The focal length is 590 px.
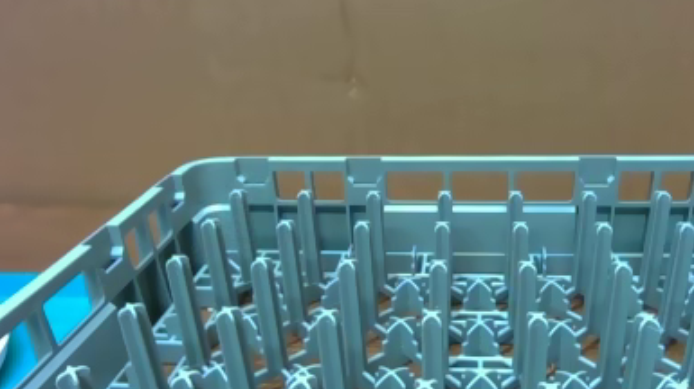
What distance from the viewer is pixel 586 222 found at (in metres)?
0.444

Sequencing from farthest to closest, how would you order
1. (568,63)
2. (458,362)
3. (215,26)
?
(215,26), (568,63), (458,362)

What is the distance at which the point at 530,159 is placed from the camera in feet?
1.461

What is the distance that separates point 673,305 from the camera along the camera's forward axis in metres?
0.383

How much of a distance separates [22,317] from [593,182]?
0.387m

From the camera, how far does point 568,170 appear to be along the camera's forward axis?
17.45 inches

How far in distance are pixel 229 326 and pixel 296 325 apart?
12.2cm

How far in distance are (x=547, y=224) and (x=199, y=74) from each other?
1.280 feet

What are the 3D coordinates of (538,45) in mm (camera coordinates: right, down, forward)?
(183, -142, 550)

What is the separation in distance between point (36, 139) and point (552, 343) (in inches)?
24.20

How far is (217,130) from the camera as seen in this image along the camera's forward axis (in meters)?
0.659

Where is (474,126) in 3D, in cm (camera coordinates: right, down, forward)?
(13.1, -6.9, 59.1)

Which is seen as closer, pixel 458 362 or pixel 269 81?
pixel 458 362

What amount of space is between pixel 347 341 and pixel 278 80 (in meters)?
0.334

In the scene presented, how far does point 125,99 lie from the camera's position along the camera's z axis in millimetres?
671

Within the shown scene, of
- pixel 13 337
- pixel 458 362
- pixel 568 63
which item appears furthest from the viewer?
pixel 568 63

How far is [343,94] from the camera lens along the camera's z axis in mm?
612

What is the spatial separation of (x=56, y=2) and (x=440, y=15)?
394 mm

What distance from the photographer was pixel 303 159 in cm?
50.2

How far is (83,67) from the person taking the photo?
669mm

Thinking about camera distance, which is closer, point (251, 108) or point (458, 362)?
point (458, 362)

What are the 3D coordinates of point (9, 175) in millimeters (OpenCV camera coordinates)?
(-392, -20, 742)

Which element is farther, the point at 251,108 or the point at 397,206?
the point at 251,108
